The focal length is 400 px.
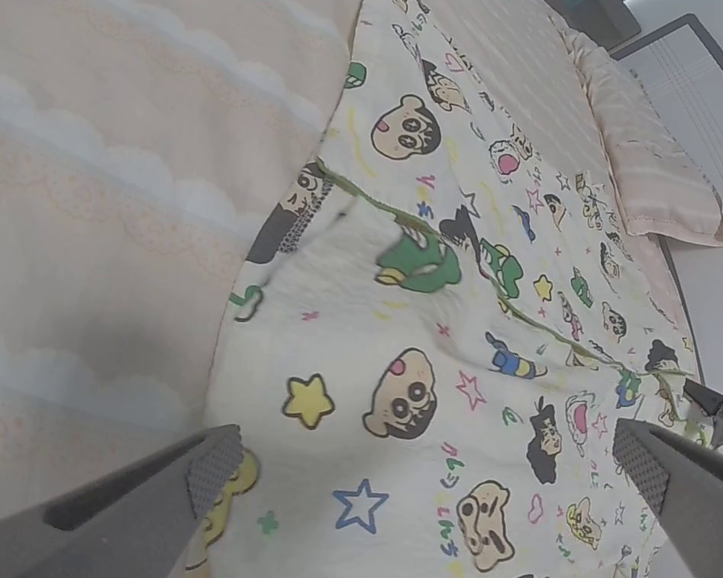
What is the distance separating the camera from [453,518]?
0.579 feet

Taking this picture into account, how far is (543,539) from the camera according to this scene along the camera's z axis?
215 mm

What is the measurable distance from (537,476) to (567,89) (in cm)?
80.1

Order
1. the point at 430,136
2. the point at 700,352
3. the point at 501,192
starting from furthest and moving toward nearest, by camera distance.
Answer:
the point at 700,352 → the point at 501,192 → the point at 430,136

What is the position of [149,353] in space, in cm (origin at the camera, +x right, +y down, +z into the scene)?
(-7.1, 2.2, 12.7)

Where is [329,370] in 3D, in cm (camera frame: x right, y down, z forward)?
(-1.4, 3.4, 16.5)

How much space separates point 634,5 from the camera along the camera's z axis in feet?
3.658

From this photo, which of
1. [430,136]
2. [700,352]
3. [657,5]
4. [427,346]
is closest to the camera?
[427,346]

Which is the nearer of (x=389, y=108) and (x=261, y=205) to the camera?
(x=261, y=205)

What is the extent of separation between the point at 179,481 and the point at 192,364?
63mm

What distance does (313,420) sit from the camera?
0.509 ft

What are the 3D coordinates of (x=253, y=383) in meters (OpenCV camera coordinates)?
(-0.040, 0.035, 0.147)

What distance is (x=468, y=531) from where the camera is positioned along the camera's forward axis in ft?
0.590

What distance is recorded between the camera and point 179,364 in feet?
0.436

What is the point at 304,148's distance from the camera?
19.2 centimetres

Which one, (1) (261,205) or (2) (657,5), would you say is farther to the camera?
(2) (657,5)

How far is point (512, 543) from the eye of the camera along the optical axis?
0.197 metres

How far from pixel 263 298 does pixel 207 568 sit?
9.8cm

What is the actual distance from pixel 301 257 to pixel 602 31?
1.660 meters

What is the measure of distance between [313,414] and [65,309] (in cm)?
9.5

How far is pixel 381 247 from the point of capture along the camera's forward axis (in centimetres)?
19.2

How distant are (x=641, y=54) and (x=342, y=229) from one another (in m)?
1.534

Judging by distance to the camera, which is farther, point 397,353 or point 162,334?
point 397,353
